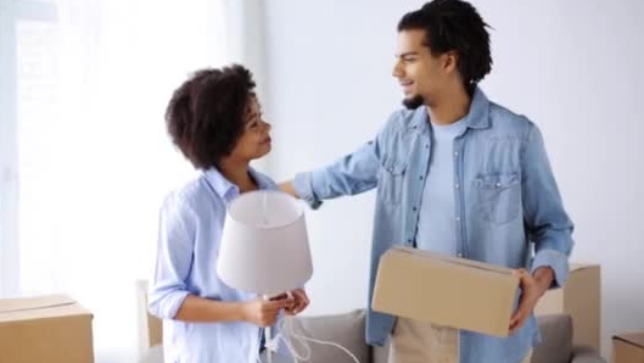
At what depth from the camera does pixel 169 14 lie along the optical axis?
271cm

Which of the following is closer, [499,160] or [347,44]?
[499,160]

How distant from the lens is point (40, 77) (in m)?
2.34

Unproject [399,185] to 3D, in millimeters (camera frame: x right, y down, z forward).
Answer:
(171, 9, 1594)

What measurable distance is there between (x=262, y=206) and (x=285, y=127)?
5.93 ft

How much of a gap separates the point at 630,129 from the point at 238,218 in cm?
173

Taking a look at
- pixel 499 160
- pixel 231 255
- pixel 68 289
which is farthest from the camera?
pixel 68 289

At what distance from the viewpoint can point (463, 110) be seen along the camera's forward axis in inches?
62.6

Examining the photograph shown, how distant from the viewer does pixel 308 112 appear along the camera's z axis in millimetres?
3067

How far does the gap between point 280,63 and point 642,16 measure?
1.43 meters

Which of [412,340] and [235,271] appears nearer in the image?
[235,271]

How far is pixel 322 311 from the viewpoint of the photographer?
3074 mm

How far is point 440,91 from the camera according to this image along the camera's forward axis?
61.8 inches

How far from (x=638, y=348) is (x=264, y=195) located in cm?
92

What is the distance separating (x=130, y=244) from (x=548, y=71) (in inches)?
63.1

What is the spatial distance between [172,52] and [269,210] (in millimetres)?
1548

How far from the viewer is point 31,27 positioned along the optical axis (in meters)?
2.32

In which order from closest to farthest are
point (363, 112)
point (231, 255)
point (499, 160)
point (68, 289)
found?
point (231, 255) → point (499, 160) → point (68, 289) → point (363, 112)

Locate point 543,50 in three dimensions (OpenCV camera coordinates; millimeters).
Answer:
(794, -469, 2592)

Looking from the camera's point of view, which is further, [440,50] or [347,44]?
[347,44]

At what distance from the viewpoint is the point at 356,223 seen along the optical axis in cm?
303

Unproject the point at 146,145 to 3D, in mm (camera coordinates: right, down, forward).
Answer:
(-632, -130, 2630)

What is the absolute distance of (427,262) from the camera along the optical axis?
4.24 feet
